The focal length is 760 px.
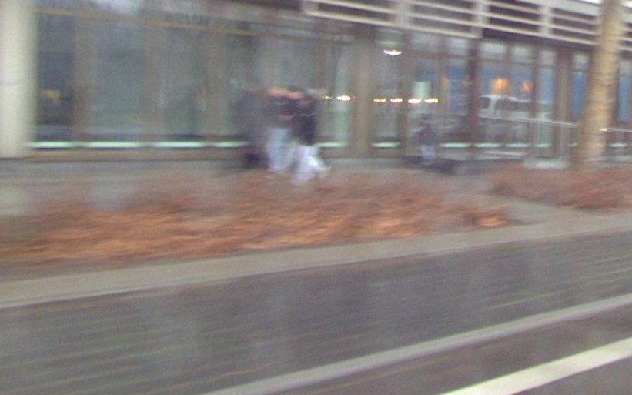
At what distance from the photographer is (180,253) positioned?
741 centimetres

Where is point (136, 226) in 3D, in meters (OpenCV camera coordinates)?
(-1.76, 0.26, 7.90)

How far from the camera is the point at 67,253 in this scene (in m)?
7.08

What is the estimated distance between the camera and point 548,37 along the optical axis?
20540mm

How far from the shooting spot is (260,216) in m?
8.71

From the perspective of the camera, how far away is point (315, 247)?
7953 mm

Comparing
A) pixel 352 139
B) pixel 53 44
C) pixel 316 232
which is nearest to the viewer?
pixel 316 232

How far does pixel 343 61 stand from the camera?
1739 centimetres

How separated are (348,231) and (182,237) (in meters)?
1.94

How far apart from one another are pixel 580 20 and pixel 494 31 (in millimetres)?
3769

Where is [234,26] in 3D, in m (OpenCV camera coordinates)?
(-1.87, -3.83, 17.88)

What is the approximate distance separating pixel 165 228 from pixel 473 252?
3.27 m

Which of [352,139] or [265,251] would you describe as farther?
[352,139]

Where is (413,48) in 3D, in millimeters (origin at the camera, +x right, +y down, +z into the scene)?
(2809, -4110, 21541)

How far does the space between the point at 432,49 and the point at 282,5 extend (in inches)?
173

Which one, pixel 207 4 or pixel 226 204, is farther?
pixel 207 4

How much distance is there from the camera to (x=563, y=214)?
1067 centimetres

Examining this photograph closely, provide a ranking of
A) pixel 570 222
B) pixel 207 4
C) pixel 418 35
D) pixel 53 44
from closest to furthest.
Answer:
pixel 570 222
pixel 207 4
pixel 418 35
pixel 53 44

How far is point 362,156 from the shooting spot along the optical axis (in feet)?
56.5

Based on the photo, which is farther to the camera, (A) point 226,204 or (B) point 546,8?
(B) point 546,8

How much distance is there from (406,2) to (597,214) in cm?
693

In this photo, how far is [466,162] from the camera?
16724 mm

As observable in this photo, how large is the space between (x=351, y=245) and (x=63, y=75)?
805 inches
